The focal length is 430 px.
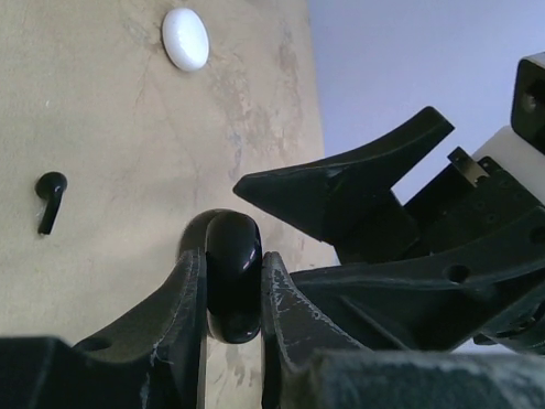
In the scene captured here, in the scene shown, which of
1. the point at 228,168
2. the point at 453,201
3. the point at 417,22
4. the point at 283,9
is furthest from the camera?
the point at 417,22

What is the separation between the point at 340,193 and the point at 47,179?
0.514 feet

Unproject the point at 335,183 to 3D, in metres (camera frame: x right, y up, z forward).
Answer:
(0.035, 0.012, 0.240)

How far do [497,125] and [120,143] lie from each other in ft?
2.01

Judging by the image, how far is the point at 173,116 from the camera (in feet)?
1.11

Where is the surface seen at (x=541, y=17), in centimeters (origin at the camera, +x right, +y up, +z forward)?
(40.7, 28.3, 64.3)

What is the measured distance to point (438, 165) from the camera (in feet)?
2.35

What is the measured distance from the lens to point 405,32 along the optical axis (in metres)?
0.71

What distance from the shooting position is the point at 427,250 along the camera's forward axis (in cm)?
22.0

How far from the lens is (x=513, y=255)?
0.16 meters

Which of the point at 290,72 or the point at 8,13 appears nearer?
the point at 8,13

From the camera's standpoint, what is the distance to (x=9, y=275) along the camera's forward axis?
0.658 feet

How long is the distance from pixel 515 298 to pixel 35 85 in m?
0.25

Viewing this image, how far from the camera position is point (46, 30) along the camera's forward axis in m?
0.23

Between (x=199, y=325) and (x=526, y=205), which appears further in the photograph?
(x=526, y=205)

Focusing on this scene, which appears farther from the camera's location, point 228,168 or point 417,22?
point 417,22

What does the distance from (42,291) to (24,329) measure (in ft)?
0.06

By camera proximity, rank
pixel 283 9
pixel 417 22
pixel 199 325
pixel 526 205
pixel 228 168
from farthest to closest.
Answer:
1. pixel 417 22
2. pixel 283 9
3. pixel 228 168
4. pixel 526 205
5. pixel 199 325

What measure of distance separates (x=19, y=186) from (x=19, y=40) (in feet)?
0.25

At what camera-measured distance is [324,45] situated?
762 mm

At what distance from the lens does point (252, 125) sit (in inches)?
18.91

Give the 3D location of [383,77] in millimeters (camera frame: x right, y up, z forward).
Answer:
(190, 217, 732)

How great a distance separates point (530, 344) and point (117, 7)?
0.33 m
